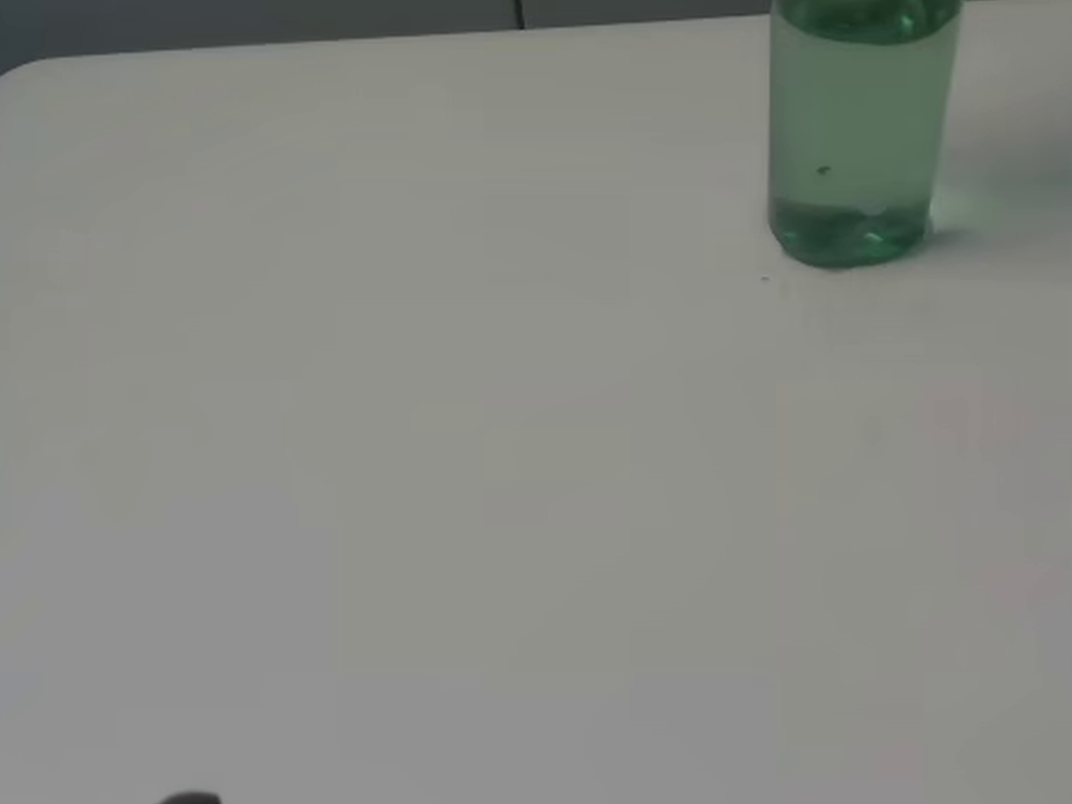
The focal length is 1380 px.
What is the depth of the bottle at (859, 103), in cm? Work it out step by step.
Real size ≈ 6.1 cm
Opposite edges: (773, 101), (945, 105)
Size in the image = √((945 - 773)² + (105 - 101)²) = 172 px
Depth = focal length · real size / size in the image = 1380 · 6.1 / 172 = 48.9 cm
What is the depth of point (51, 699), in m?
0.427
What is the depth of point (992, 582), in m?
0.448
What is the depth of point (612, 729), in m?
0.416
